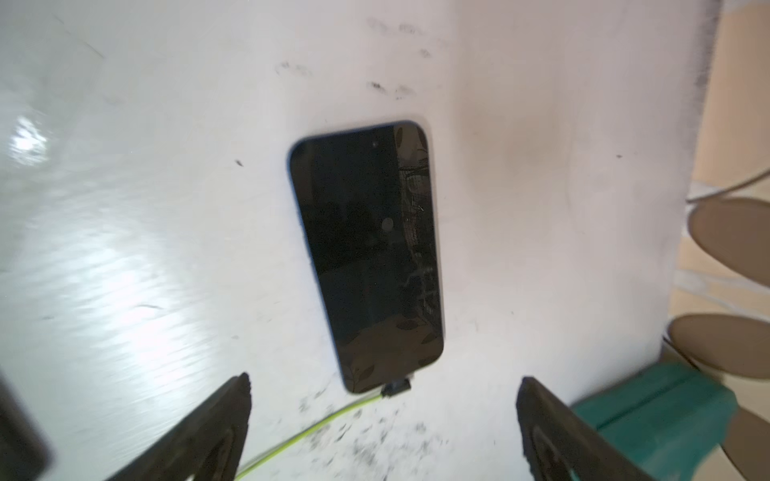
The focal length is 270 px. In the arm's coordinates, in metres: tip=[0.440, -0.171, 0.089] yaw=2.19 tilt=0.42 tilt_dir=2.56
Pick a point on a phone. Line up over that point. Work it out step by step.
Phone: at (359, 172)
Going straight down, the gripper lands at: (341, 300)
Error right in the picture: about 0.012 m
Error up in the picture: about 0.065 m
Picture right, in the arm's axes = (cos(yaw), sin(yaw)) = (cos(2.19), sin(2.19)) = (-0.580, 0.814)
Picture up, in the arm's axes = (-sin(yaw), cos(yaw)) = (-0.814, -0.580)
Move = error right * picture right + error up * picture up = 0.012 * (-0.580, 0.814) + 0.065 * (-0.814, -0.580) = (-0.060, -0.028) m
New position = tip + move = (0.440, -0.171) + (-0.060, -0.028) = (0.380, -0.199) m
Length of the move = sqrt((-0.060)^2 + (-0.028)^2) = 0.066 m
Lined up to begin with (within 0.02 m)? 0.066 >= 0.02, so no
